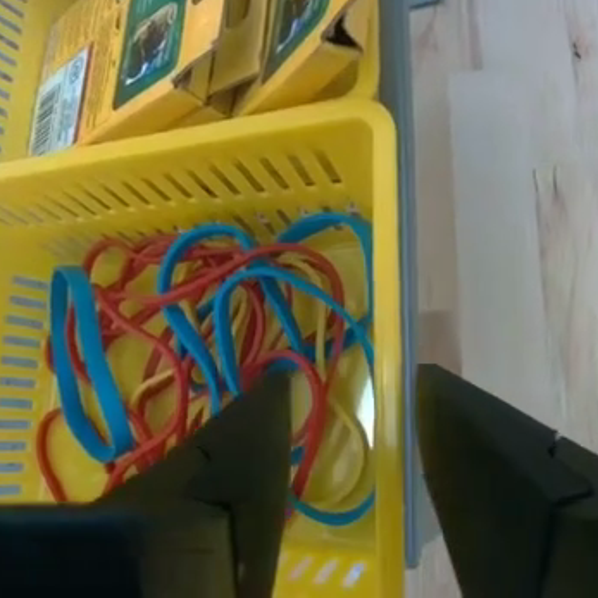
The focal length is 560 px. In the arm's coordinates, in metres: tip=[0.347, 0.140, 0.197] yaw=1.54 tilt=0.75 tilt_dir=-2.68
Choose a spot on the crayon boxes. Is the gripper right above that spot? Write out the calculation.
Crayon boxes: at (159, 28)
Where the gripper would land: (492, 436)
Error right in the image ≈ -0.056 m
Error up in the image ≈ 0.104 m
Image right, in the arm's axes = (cos(yaw), sin(yaw)) = (cos(1.54), sin(1.54)) = (0.031, 1.000)
Image up, in the arm's axes = (-sin(yaw), cos(yaw)) = (-1.000, 0.031)
Move = error right · image right + error up · image up = -0.056 · (0.031, 1.000) + 0.104 · (-1.000, 0.031) = (-0.106, -0.053) m
Target = tip + move = (0.347, 0.140) + (-0.106, -0.053) = (0.241, 0.087) m
Length of the move = √((-0.106)² + (-0.053)²) = 0.119 m
Lined up (within 0.02 m)? 0.119 ≥ 0.02, so no
